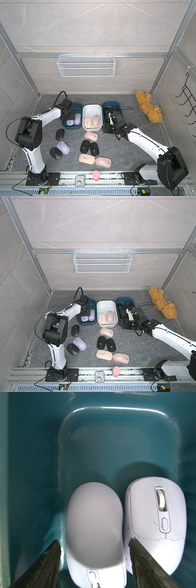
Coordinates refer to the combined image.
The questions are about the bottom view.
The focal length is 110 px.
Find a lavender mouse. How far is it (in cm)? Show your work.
Position in the image: (94, 520)
Opposite edges: (65, 537), (122, 534)
Span in the image = sqrt((122 - 65)^2 + (537 - 534)^2) = 57 px
Actual span: about 5.1 cm
Depth = focal length * actual span / span in the image = 110 * 5.1 / 57 = 9.8 cm
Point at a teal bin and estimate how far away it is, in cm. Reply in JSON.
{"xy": [34, 460], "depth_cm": 8.8}
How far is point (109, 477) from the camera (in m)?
0.128
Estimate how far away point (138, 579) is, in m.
0.080
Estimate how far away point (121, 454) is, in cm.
12.6
